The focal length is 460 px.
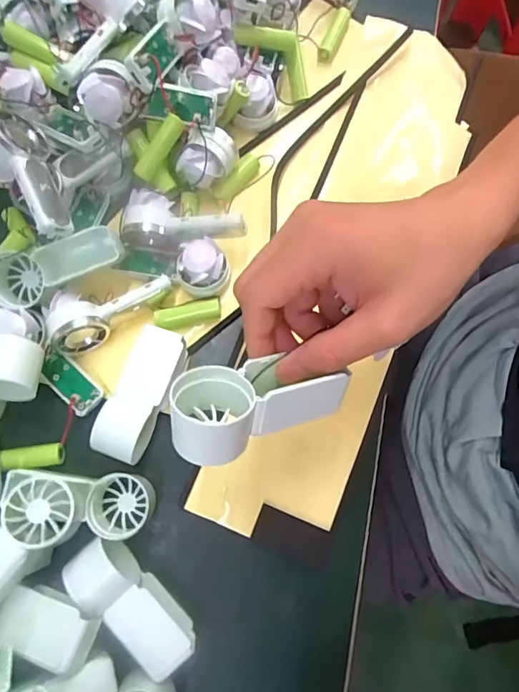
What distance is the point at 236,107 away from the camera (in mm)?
373

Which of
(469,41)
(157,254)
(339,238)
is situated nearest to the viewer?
(339,238)

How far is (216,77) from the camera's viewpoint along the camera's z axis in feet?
1.084

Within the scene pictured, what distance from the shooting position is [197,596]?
0.320 m

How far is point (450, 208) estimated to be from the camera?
0.746 feet

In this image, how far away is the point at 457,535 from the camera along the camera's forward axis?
43.9 cm

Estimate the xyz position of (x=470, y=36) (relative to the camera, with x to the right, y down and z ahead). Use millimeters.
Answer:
(566, -830, 1230)

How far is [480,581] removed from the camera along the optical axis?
0.439 metres

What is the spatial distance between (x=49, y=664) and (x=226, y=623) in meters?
0.112

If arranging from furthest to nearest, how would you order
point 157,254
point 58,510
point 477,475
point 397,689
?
1. point 397,689
2. point 477,475
3. point 157,254
4. point 58,510

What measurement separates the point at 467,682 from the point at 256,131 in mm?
979

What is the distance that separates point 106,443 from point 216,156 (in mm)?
222

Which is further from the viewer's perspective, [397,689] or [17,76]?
[397,689]

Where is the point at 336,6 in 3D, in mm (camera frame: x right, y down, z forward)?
(70, -308, 416)

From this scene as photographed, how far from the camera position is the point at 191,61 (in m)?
0.343

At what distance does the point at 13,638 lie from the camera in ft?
0.872

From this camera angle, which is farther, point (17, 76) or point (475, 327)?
point (475, 327)

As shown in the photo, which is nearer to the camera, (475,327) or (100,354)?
(100,354)

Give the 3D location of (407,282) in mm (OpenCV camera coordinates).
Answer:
(68, -29, 210)

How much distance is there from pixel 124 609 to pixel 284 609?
11.3cm

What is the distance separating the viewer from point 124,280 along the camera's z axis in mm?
359

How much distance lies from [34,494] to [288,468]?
16.7cm
